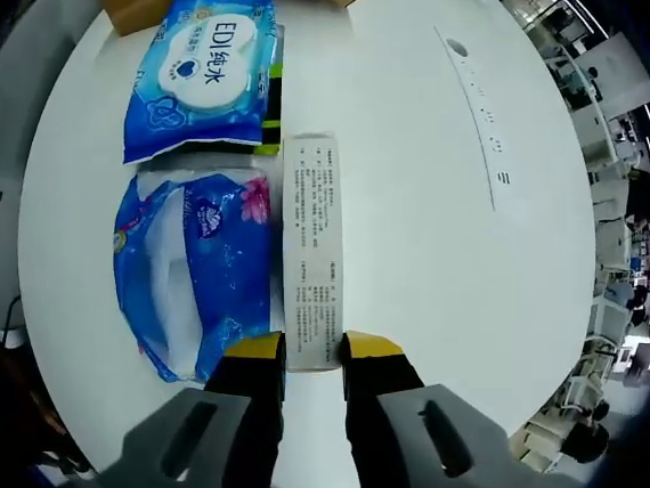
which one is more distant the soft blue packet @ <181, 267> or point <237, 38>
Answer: Point <237, 38>.
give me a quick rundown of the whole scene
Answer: A gripper with black and yellow fingertips is at a long white printed box on a white table. Two blue soft packs lie to the left of the box, and part of a brown box shows at the top edge. A cluttered room is visible in the background on the right.
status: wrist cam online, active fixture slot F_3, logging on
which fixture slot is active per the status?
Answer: The active fixture slot is F_3.
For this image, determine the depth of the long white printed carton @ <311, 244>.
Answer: ~4.4 inches.
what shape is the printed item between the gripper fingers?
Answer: long, narrow rectangular box
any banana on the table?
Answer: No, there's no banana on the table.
